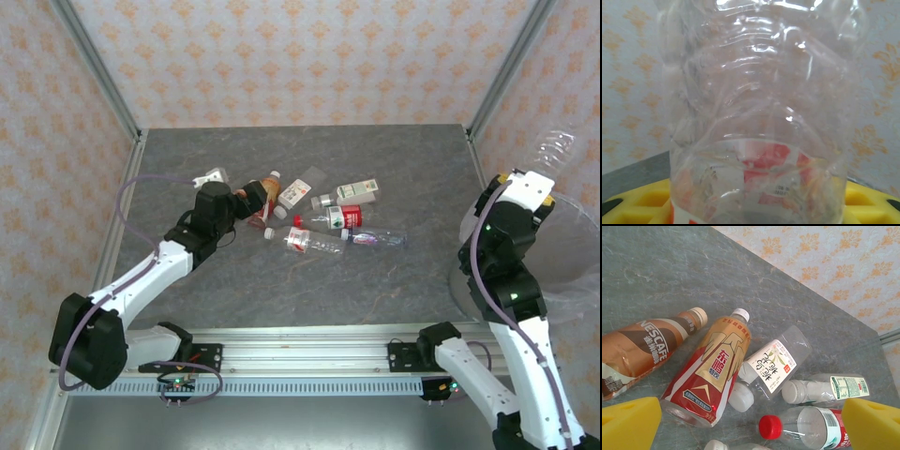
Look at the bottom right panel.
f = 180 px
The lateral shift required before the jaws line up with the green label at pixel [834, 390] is 15.1 centimeters right.
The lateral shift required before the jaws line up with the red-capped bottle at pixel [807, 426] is 8.7 centimeters right.
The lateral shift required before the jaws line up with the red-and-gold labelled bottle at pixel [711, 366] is 4.6 centimeters left.
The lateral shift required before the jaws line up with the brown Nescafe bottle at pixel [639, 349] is 11.3 centimeters left.
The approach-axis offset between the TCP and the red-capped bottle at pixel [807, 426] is 12.4 centimeters.
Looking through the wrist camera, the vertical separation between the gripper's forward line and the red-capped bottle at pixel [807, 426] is 17.1 centimeters down.
